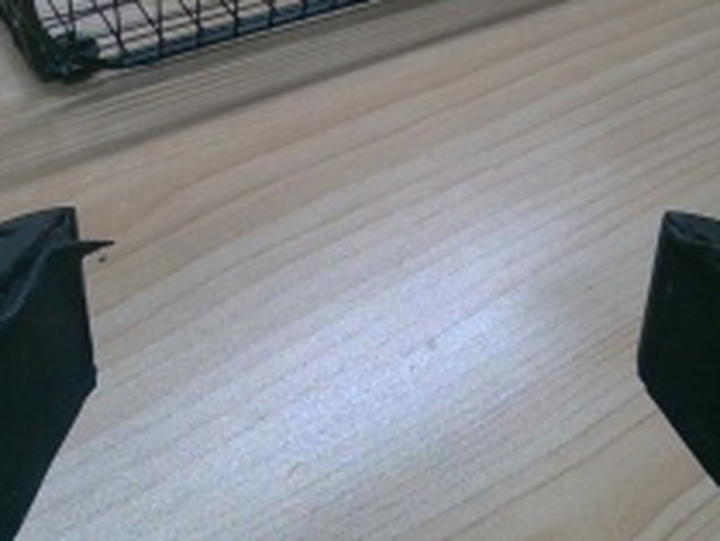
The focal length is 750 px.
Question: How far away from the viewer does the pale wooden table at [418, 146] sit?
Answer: approximately 23.9 cm

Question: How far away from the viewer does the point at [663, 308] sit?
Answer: approximately 10.3 cm

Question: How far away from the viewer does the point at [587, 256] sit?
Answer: approximately 22.5 cm

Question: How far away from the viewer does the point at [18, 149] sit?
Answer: approximately 21.1 cm

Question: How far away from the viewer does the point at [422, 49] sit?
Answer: approximately 26.5 cm

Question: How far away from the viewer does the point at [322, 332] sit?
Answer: approximately 19.6 cm

